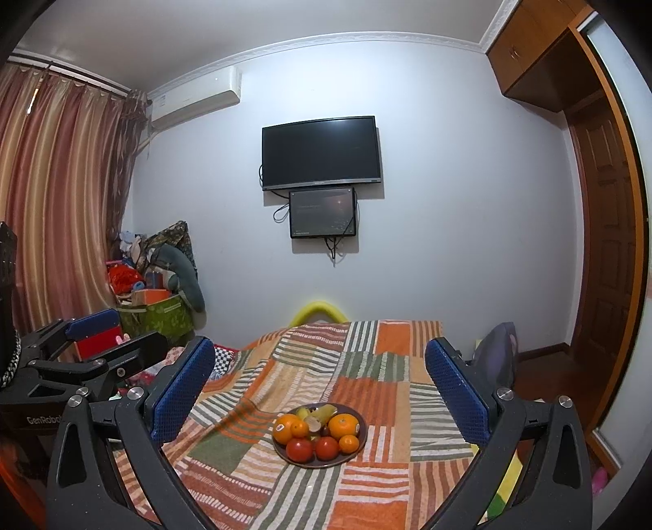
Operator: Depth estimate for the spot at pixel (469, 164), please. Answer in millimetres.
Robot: I'd estimate 1308 millimetres.
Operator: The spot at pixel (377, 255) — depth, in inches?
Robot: Approximately 58.9 inches.
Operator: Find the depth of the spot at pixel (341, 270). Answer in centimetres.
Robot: It's about 154.7 centimetres away.
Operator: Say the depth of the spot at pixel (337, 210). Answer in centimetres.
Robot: 142.2 centimetres, roughly.
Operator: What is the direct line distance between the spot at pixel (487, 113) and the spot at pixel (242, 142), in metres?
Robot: Just about 1.761 metres.
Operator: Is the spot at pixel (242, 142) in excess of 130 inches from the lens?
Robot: nope
